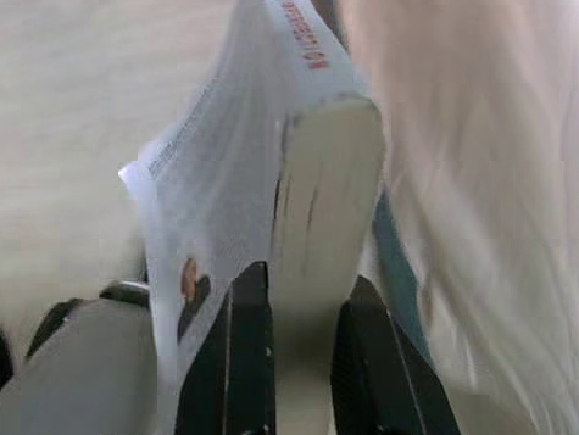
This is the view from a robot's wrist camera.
Prompt: I want the one farther from the camera, the surface at [287, 380] or the surface at [374, 414].
Response: the surface at [287, 380]

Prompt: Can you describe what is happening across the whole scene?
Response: A black two-jawed gripper is holding what looks like a paperback book, with its covers spread on either side. A pale, blurry surface fills the left side, and light, wrinkled fabric hangs or lies on the right.

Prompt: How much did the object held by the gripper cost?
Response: Can't tell from the photo

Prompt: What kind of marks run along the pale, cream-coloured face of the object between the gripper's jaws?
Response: Dark, thin streaks or scuffs

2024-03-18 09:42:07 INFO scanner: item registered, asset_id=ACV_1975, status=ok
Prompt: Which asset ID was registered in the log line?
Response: ACV_1975

